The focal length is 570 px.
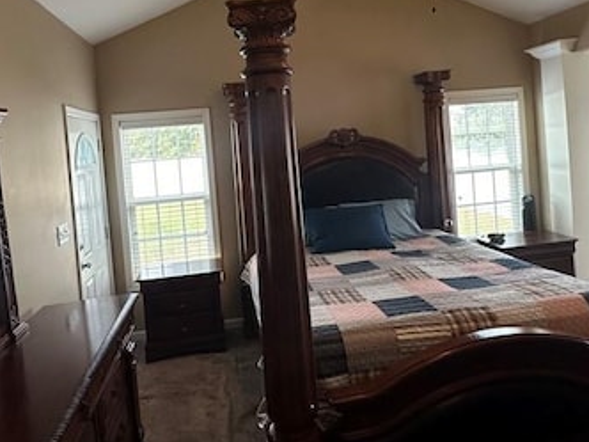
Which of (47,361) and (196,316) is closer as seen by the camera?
(47,361)

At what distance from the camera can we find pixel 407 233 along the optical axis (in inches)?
183

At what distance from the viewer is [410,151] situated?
5.07 m

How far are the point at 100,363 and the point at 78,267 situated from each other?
1.80 metres

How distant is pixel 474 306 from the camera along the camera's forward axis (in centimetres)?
271

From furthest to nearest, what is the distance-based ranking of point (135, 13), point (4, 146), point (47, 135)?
point (135, 13)
point (47, 135)
point (4, 146)

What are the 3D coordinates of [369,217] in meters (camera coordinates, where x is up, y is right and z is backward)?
(0.04, 0.57, -4.42)

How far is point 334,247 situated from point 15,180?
2326 millimetres

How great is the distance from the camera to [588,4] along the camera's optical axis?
177 inches

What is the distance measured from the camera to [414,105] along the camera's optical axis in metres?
5.03

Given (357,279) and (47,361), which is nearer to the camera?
(47,361)

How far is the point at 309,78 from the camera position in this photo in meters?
4.83

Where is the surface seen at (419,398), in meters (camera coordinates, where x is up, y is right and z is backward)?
(-0.69, 0.50, -2.40)

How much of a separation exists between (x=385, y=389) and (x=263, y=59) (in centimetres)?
137

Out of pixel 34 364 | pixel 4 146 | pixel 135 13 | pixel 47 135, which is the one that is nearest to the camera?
pixel 34 364

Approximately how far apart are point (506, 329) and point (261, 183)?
1230 millimetres

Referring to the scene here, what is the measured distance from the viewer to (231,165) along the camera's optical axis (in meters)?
4.86

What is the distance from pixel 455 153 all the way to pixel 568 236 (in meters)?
1.16

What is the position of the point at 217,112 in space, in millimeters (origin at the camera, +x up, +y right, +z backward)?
(928, -658, -4773)

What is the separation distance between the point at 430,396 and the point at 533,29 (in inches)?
159

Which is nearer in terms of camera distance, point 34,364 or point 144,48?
point 34,364

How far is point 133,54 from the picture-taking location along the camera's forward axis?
15.0 ft

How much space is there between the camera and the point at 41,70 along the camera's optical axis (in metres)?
3.16
